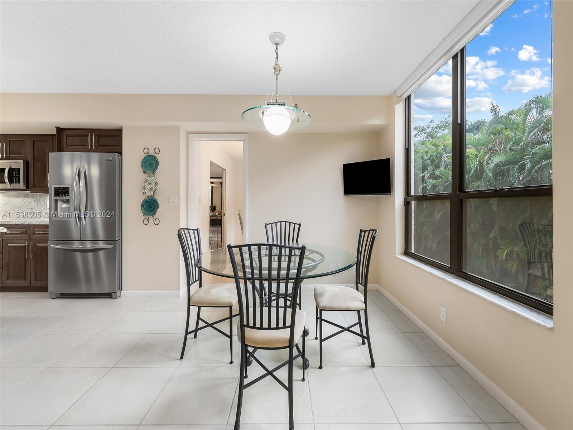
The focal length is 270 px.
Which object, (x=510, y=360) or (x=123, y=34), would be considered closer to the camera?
(x=510, y=360)

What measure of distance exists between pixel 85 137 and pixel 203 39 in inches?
98.4

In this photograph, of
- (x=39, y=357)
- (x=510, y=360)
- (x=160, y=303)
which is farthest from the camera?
(x=160, y=303)

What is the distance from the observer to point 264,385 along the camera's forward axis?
187 cm

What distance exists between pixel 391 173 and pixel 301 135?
1359 millimetres

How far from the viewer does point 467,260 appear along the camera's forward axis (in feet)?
7.23

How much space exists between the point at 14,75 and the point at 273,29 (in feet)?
9.51

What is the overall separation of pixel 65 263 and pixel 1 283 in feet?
4.03

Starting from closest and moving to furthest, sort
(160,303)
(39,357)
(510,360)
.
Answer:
1. (510,360)
2. (39,357)
3. (160,303)

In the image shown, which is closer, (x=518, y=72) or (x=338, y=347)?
(x=518, y=72)

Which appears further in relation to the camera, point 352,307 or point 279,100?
point 279,100

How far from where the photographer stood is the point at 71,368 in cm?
206

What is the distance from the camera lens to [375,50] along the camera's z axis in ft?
8.10

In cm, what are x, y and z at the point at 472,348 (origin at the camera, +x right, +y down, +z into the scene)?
(133, 95, 196)

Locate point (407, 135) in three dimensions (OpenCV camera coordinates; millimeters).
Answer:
(1454, -954, 3303)

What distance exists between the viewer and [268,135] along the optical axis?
394cm

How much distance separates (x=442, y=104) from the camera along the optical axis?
258 cm

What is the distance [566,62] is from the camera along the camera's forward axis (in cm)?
133

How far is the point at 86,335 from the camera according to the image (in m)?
2.59

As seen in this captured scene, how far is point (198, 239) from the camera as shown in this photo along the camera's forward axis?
2791 mm

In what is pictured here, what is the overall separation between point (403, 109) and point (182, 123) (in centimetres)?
277

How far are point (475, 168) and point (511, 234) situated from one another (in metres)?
0.59

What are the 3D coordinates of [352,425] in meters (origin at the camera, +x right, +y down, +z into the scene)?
(0.37, 1.17, 1.53)
